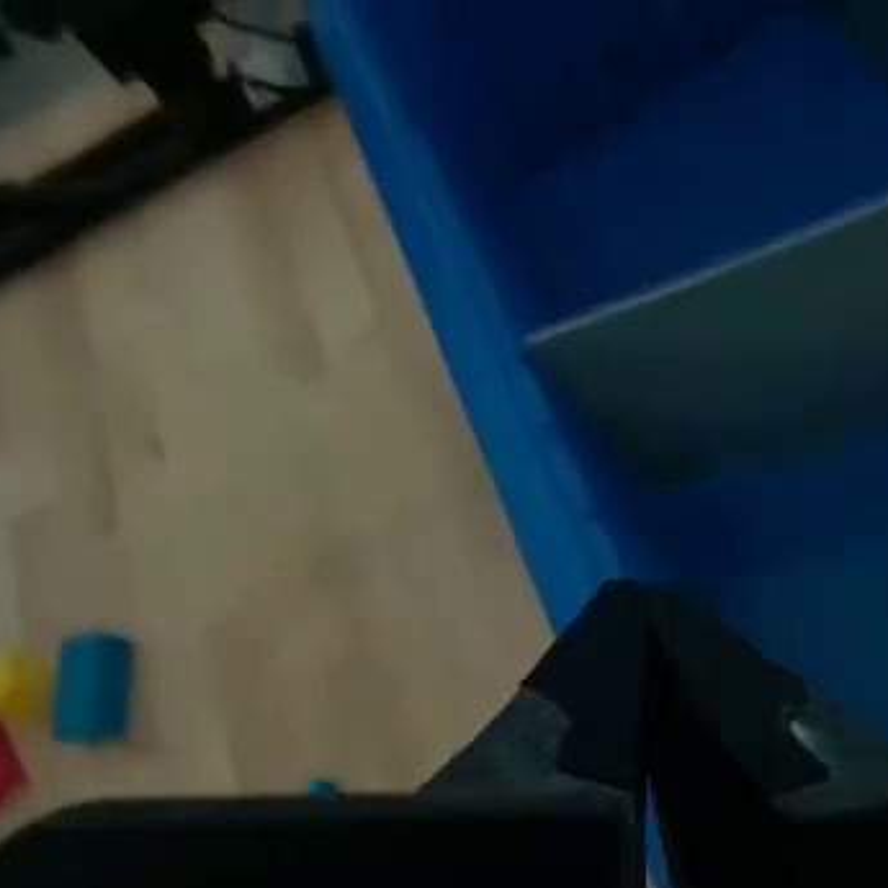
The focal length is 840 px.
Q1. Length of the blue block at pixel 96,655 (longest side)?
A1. about 6.2 centimeters

